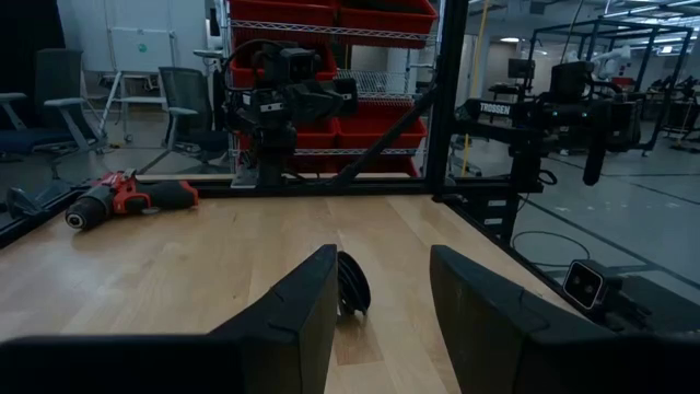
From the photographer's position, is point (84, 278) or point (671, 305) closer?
point (671, 305)

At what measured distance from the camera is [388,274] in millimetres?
466

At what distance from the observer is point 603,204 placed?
3147mm

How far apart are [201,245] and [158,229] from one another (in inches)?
4.08

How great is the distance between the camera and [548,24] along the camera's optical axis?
180.81 inches

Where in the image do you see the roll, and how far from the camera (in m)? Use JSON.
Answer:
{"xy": [352, 286], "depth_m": 0.370}

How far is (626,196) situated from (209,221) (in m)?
4.009

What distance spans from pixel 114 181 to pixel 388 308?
530 mm

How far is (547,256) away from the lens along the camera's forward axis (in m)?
2.163

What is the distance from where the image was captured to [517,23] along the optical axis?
4.525 m

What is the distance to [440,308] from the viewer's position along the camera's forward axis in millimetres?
96

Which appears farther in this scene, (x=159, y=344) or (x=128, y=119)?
(x=128, y=119)

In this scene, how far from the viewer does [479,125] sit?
0.806 m

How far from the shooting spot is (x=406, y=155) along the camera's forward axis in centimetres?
218.7

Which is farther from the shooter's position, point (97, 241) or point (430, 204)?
point (430, 204)

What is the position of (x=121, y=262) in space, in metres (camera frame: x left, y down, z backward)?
(0.305, 0.082, -0.465)

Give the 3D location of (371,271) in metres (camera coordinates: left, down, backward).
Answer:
(-0.025, 0.096, -0.471)

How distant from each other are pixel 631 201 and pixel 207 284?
3.949m
